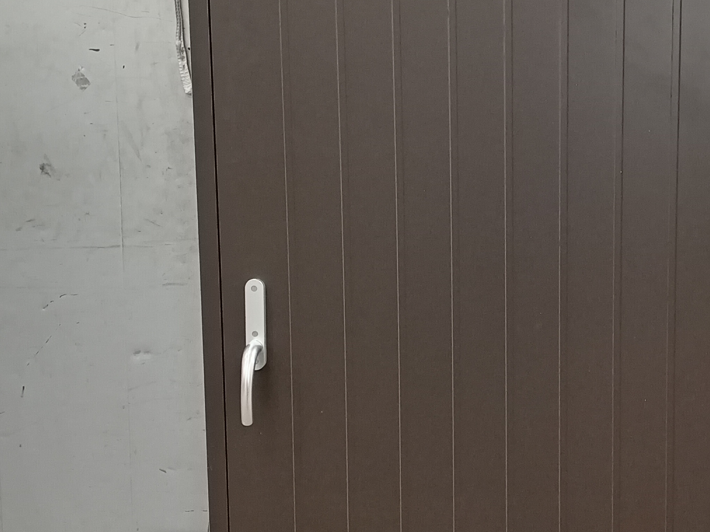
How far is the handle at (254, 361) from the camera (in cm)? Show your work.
Opposite edges: (257, 279), (251, 424)
Actual span: about 22.4 cm
Span in the image = sqrt((257 - 251)^2 + (424 - 279)^2) = 145 px
Focal length: about 1110 px
Distance from the camera = focal length * actual span / span in the image = 1110 * 22.4 / 145 = 171.5 cm
